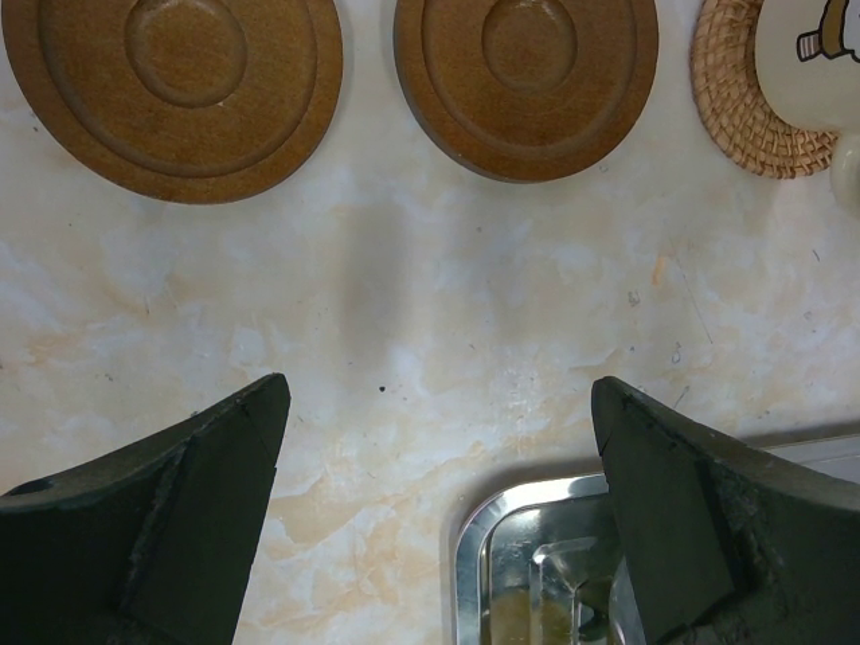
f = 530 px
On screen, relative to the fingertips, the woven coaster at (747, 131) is higher.
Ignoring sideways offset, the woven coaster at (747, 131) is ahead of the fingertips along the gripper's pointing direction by 14.2 centimetres.
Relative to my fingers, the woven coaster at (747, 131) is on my right.
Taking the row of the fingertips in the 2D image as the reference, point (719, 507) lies below it.
